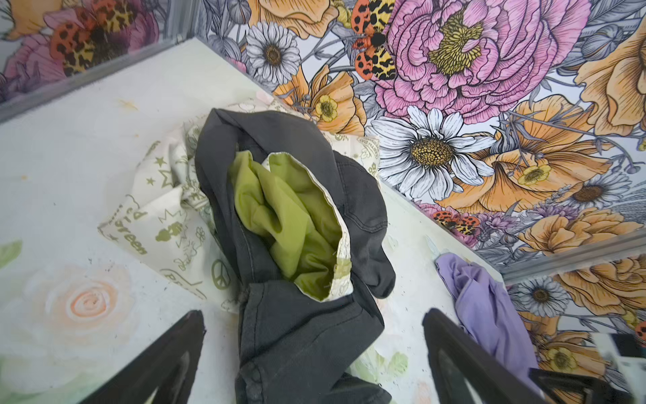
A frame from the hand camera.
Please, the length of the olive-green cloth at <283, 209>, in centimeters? Estimated 17.1 centimeters.
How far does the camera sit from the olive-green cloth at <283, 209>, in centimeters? Maybe 23.1 centimeters.
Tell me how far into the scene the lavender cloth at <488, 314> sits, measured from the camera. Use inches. About 19.9 inches from the camera.
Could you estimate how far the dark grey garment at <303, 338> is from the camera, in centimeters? The depth is 24.5 centimeters.
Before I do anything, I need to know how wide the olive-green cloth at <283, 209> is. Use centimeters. Approximately 8.4 centimeters.
